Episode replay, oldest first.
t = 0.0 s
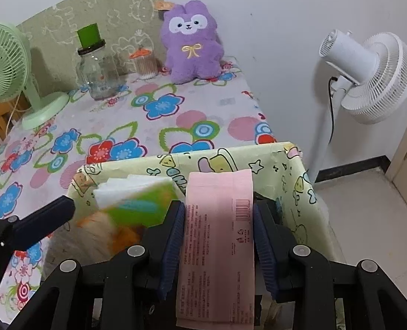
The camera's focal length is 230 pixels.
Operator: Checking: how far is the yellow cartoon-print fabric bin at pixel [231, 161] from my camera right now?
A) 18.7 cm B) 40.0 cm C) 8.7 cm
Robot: A) 18.7 cm
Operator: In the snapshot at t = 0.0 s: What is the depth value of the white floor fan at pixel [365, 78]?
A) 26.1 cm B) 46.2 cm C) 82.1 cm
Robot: B) 46.2 cm
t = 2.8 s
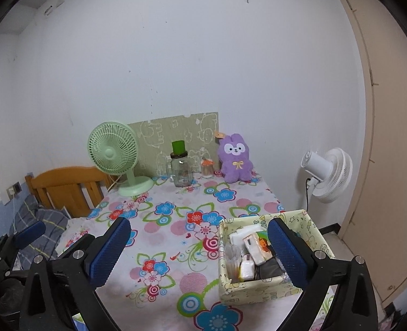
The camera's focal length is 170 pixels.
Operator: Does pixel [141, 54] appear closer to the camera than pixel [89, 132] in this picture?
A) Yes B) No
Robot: A) Yes
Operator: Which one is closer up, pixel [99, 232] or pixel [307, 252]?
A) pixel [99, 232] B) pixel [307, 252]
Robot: B) pixel [307, 252]
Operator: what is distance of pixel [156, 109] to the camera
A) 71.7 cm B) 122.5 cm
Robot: A) 71.7 cm
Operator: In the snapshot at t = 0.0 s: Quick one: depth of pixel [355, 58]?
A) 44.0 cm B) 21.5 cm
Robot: A) 44.0 cm
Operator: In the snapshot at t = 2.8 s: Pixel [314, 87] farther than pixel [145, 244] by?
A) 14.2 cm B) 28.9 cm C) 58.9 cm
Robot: B) 28.9 cm
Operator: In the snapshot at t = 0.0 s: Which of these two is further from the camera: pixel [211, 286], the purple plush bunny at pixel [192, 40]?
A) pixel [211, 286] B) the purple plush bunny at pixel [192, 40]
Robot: B) the purple plush bunny at pixel [192, 40]
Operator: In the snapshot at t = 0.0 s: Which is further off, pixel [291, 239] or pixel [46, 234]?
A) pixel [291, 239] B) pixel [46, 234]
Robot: B) pixel [46, 234]
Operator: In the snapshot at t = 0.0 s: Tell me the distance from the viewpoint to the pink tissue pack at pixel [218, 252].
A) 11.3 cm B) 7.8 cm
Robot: A) 11.3 cm
